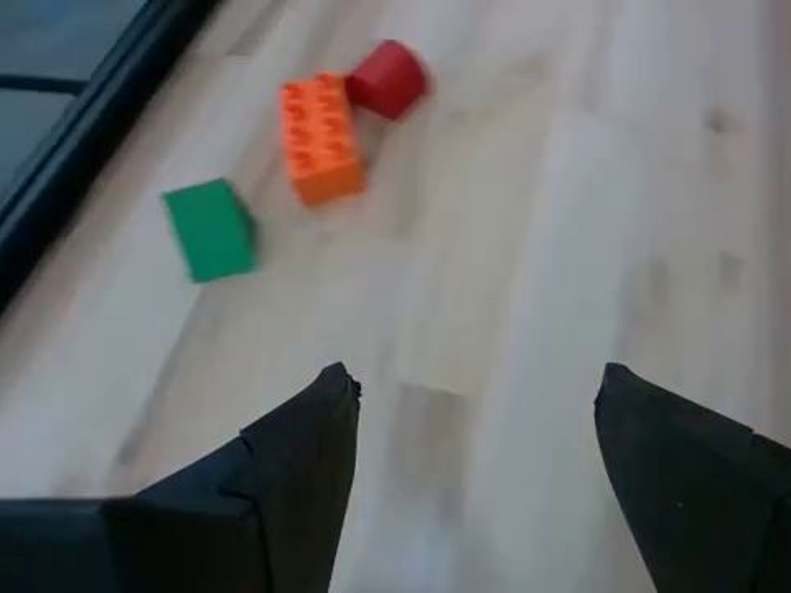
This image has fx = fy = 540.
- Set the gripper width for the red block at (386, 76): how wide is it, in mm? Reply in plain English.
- The true width of the red block at (386, 76) is 37 mm.
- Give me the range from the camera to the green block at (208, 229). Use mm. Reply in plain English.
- The distance from the camera to the green block at (208, 229) is 230 mm.
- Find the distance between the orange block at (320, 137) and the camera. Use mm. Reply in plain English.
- From where the picture was taken, the orange block at (320, 137) is about 242 mm away.
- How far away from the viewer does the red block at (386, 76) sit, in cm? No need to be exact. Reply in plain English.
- The red block at (386, 76) appears at a camera distance of 26 cm.
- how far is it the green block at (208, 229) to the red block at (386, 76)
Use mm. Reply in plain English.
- Taking depth into account, the green block at (208, 229) and the red block at (386, 76) are 112 mm apart.
